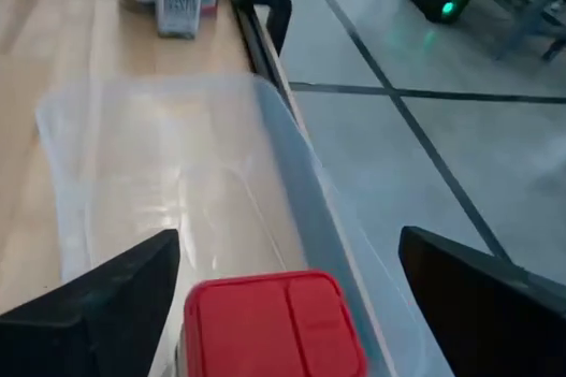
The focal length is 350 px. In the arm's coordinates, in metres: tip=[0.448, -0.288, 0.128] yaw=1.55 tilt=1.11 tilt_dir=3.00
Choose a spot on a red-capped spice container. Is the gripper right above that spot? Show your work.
Red-capped spice container: at (271, 332)
Spot straight below the gripper: (258, 302)
Error right in the picture ≈ 0.005 m
Error up in the picture ≈ -0.012 m
Picture right, in the arm's axes = (cos(yaw), sin(yaw)) = (cos(1.55), sin(1.55)) = (0.021, 1.000)
Picture up, in the arm's axes = (-sin(yaw), cos(yaw)) = (-1.000, 0.021)
Move = error right * picture right + error up * picture up = 0.005 * (0.021, 1.000) + (-0.012) * (-1.000, 0.021) = (0.012, 0.005) m
Target = tip + move = (0.448, -0.288) + (0.012, 0.005) = (0.460, -0.283) m
Distance to move = sqrt(0.012^2 + 0.005^2) = 0.013 m
Lined up (within 0.02 m)? 0.013 < 0.02, so yes
